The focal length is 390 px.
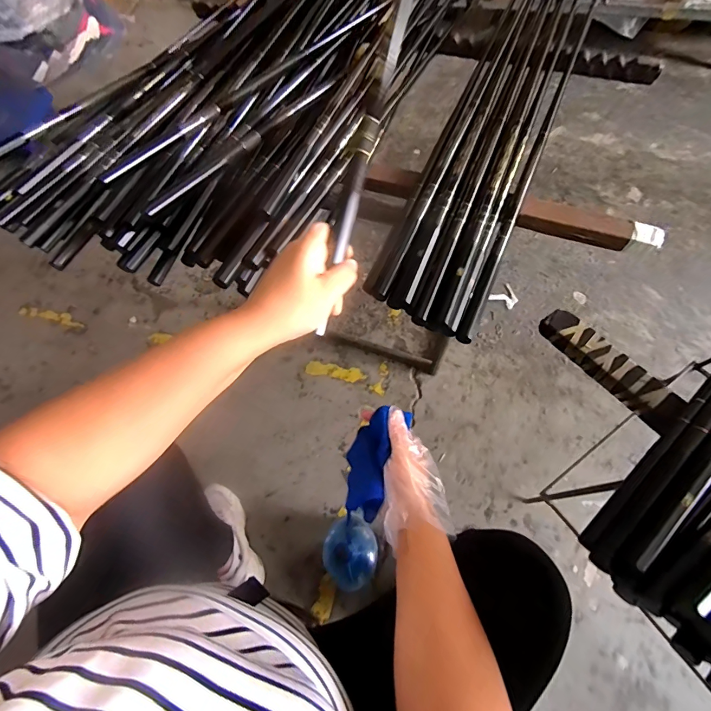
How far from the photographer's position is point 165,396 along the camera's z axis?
0.283 metres

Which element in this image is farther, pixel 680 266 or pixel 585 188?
pixel 585 188

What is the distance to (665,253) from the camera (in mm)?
1046

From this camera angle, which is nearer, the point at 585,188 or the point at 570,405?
the point at 570,405

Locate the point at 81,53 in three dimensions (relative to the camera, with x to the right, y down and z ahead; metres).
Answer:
(-1.219, -1.342, 1.712)

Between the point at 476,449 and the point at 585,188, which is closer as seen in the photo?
the point at 476,449

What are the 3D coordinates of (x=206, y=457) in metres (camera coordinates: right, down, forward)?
(-0.358, 0.244, 0.924)

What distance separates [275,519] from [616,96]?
1756 millimetres

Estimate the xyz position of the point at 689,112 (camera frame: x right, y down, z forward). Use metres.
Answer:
(1.121, -0.816, 1.294)

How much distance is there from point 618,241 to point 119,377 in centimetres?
60.3

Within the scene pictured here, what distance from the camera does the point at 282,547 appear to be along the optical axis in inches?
32.79

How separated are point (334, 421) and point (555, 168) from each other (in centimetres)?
108.1

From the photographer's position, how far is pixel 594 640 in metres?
0.700

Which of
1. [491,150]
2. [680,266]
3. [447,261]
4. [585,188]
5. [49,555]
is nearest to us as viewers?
[49,555]

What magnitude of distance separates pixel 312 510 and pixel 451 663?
0.577 m

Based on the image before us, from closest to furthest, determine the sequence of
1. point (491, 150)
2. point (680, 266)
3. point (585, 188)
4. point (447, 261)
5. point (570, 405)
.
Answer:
point (447, 261), point (491, 150), point (570, 405), point (680, 266), point (585, 188)

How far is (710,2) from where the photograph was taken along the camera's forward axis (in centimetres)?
123.4

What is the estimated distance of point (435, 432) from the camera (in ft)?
3.027

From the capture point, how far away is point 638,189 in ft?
3.878

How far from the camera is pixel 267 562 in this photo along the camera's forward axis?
82.1 cm

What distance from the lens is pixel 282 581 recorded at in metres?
0.803

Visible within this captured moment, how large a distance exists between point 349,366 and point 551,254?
67.1 cm

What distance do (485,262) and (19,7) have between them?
83.18 inches
